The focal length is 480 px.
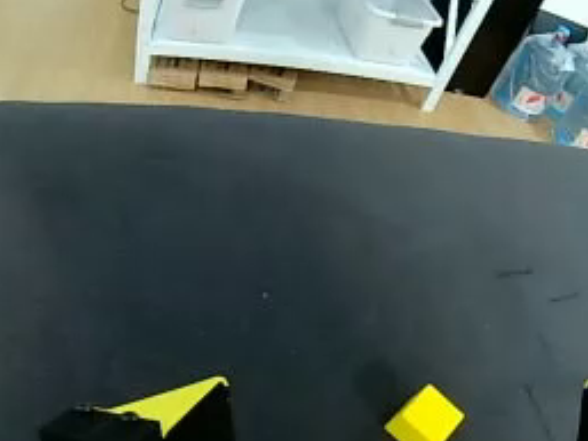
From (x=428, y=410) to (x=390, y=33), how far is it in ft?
5.014

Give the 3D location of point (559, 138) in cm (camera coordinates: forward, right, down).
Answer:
(192.1, 118.7, -37.9)

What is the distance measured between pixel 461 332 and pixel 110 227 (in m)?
0.263

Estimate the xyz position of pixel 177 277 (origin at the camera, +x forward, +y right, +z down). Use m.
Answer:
(0.312, -0.078, 0.037)

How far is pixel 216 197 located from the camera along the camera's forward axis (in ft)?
1.188

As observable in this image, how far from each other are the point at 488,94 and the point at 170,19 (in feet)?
4.653

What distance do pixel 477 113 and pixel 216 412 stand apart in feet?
6.658

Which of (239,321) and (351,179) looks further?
(351,179)

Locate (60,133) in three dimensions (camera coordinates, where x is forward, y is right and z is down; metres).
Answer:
(0.362, -0.197, -0.068)

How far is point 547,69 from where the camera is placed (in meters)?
1.771

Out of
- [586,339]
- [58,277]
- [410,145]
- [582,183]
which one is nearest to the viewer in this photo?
[58,277]

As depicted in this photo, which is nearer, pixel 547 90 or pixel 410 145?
pixel 410 145

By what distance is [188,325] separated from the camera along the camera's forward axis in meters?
0.292

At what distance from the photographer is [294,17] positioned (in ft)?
5.469

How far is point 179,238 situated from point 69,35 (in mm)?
1692

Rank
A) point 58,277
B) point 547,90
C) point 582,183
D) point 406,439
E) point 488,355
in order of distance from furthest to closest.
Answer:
point 547,90
point 582,183
point 488,355
point 58,277
point 406,439

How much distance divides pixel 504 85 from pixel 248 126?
189.2 centimetres

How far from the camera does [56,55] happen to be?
154.7 cm

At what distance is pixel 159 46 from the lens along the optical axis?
1.447 meters

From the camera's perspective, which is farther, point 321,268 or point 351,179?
point 351,179

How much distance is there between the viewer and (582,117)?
1.780 metres

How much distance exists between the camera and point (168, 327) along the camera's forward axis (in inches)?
11.32

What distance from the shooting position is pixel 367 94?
178.3 centimetres
